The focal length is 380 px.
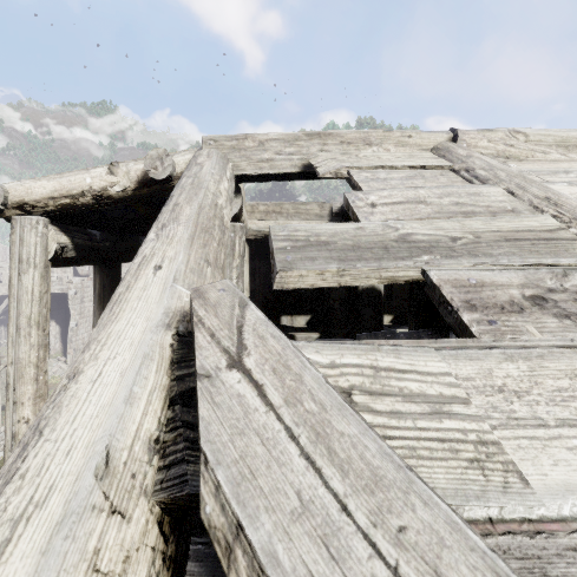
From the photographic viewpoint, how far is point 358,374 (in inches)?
51.7

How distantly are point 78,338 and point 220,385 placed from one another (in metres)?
33.1

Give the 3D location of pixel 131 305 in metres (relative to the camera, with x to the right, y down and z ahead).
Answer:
(-0.64, 0.07, 1.48)

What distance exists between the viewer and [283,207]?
8.53 metres

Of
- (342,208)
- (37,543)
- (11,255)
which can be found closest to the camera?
(37,543)

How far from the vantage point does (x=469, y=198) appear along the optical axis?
111 inches

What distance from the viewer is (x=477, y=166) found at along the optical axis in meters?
3.34

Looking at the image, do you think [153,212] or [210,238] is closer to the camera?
[210,238]

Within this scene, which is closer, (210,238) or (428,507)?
(428,507)

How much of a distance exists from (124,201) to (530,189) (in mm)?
3850

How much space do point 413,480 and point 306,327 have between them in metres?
9.67

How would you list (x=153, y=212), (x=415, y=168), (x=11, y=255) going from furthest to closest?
(x=153, y=212), (x=11, y=255), (x=415, y=168)

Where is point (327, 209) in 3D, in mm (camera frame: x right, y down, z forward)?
(850, -1800, 8606)

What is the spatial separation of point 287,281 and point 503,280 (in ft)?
3.52

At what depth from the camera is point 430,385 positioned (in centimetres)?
130

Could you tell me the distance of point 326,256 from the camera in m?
2.13

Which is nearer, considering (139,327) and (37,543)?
(37,543)

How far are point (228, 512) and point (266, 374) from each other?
39 cm

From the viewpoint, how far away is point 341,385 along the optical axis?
4.15 ft

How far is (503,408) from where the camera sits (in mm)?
1237

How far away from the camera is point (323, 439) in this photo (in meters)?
0.91

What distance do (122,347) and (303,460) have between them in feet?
2.48

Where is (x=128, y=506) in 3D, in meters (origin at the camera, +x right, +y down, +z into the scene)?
(-0.38, 0.52, 0.88)
